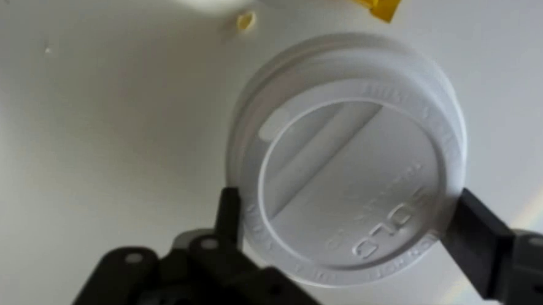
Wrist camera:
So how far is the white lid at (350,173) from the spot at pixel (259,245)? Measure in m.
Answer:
0.043
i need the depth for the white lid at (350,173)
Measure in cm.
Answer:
16.1
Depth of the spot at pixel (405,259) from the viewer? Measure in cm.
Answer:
16.9
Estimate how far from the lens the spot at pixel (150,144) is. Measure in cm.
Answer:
18.5
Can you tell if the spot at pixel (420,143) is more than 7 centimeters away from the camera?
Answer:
yes
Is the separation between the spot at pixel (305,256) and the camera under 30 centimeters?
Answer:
yes
